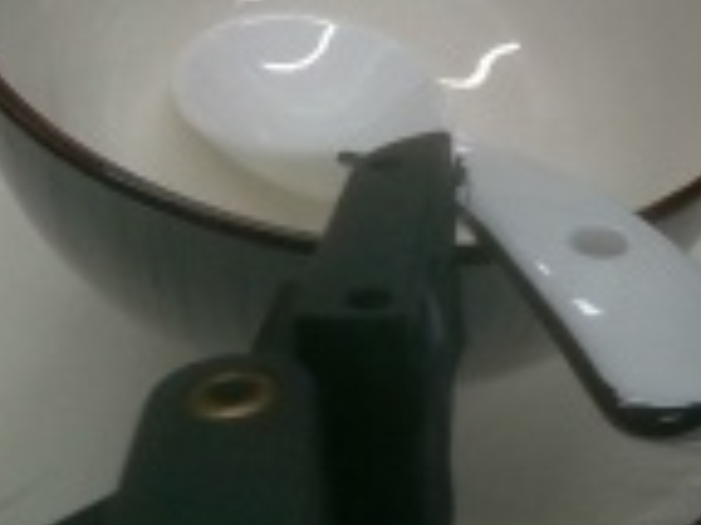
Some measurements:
Looking at this photo, what's the depth of the point at (22,233)? Use inches.

7.7 inches

depth of the point at (649,321)
Use inches.

3.4 inches

am i right that the point at (203,424) is further from camera than the point at (443,80)

no

I want to know how far the point at (115,385) is from the camera. Use inches.

7.1 inches

From where this photo was taken, how far away is the point at (659,22)? Use inches.

6.5 inches

